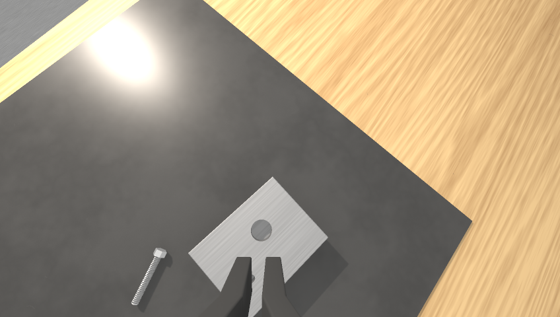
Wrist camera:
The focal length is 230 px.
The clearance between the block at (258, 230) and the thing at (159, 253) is 2 cm.
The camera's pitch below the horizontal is 76°.
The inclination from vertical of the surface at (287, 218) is 90°.
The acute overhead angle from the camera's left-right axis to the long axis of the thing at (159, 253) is 68°.
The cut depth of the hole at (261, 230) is 1 cm.
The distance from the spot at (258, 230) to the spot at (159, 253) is 7 cm.
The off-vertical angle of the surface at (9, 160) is 90°.
